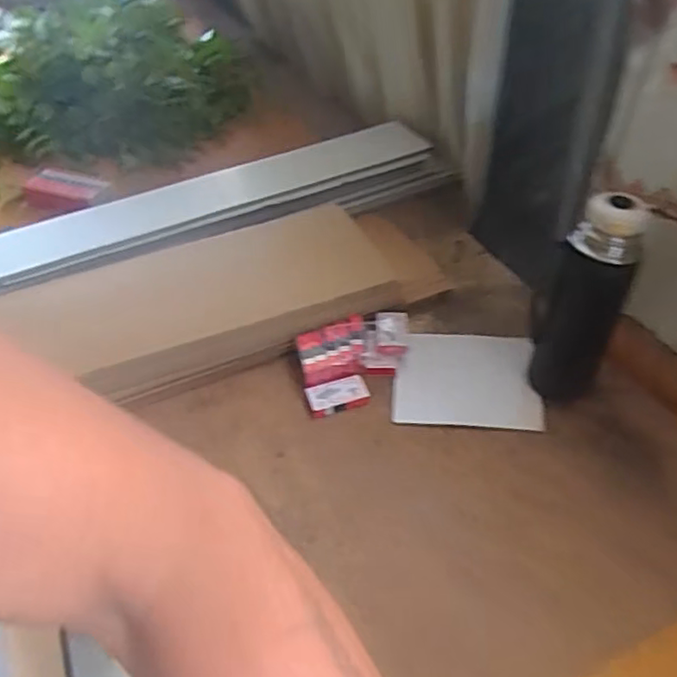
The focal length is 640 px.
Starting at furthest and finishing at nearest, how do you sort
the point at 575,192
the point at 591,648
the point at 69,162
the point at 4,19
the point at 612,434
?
1. the point at 4,19
2. the point at 69,162
3. the point at 575,192
4. the point at 612,434
5. the point at 591,648

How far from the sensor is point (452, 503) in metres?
0.663

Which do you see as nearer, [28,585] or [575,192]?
[28,585]

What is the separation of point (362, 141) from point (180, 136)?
0.378m

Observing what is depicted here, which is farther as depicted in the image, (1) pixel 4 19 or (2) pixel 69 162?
(1) pixel 4 19

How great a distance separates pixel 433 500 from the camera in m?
0.664

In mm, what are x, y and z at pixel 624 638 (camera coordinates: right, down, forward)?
(250, 263, 560)

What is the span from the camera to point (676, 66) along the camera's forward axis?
59.2 cm

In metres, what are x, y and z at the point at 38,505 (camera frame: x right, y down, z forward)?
(-0.090, 0.050, 0.193)

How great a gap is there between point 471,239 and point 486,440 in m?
0.378

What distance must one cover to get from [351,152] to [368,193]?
0.071 meters

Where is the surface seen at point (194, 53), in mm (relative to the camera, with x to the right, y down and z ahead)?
(-306, -607, 1362)

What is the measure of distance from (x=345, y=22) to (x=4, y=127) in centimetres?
72.9

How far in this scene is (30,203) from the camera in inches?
43.31

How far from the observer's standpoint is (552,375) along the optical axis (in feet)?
2.427

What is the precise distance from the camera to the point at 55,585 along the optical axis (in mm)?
198

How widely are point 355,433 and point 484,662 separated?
0.275m

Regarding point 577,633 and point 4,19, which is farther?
point 4,19

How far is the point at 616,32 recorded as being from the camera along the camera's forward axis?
71.2 cm

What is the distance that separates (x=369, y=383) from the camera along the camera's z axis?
2.567 ft

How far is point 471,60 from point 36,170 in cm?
77.3

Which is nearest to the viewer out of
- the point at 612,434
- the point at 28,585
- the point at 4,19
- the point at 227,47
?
the point at 28,585

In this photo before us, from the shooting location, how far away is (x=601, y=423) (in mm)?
737
